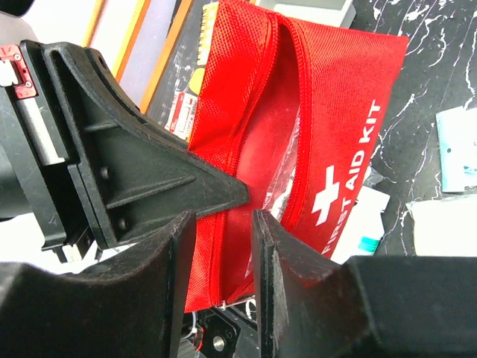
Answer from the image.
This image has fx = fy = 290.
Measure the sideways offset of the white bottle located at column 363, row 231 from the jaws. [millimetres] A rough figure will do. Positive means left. -131
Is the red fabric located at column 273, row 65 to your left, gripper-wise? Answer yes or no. no
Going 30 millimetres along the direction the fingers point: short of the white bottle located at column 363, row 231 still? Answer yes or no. yes
